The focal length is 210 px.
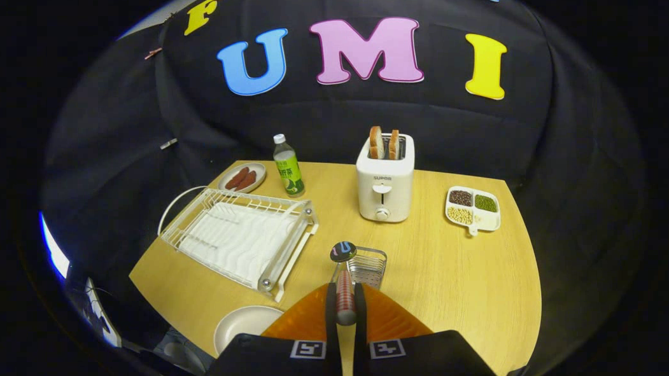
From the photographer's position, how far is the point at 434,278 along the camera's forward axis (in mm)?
321

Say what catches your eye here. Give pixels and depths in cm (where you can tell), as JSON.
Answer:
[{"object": "round cream-coloured plate", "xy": [244, 326], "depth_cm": 28.2}, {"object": "white two-slot toaster", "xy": [384, 184], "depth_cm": 40.4}, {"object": "small silver wire basket", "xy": [369, 266]}, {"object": "spoon", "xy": [344, 283]}, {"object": "white wire dish rack", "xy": [240, 238]}]

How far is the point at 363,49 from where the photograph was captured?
0.51 m

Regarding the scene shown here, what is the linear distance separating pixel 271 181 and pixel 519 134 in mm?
962

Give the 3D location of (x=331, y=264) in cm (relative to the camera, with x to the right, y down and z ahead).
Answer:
(-0.8, 17.7, 39.6)

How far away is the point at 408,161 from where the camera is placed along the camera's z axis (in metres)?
0.41

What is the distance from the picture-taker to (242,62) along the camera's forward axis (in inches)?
23.47

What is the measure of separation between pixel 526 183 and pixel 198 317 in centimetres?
127.5

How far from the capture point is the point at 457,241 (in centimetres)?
38.2

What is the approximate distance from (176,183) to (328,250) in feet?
3.18

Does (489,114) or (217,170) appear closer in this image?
(489,114)

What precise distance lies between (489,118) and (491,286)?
0.63 metres

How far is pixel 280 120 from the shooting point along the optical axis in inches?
29.63

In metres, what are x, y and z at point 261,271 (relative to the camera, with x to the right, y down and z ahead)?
(-0.158, 0.198, 0.390)

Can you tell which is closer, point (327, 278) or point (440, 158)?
point (327, 278)

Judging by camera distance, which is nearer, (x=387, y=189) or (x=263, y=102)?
(x=387, y=189)

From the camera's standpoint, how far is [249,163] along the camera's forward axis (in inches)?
31.16

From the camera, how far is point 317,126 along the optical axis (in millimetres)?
736
